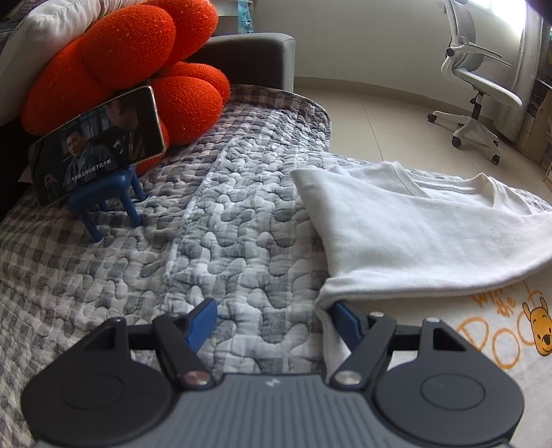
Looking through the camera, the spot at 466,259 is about 17.2 cm away.
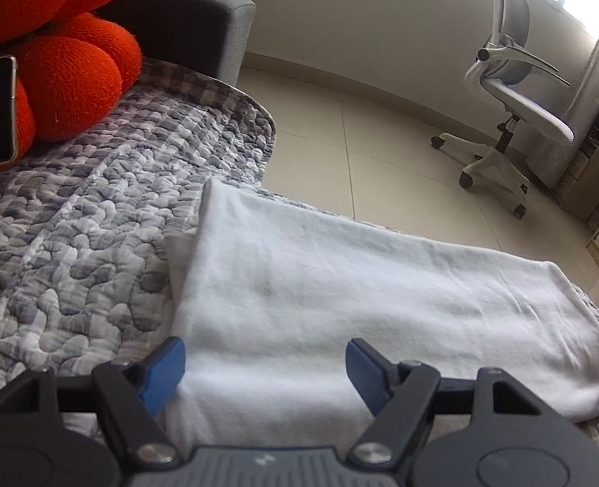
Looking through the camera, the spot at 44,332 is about 16.0 cm away.
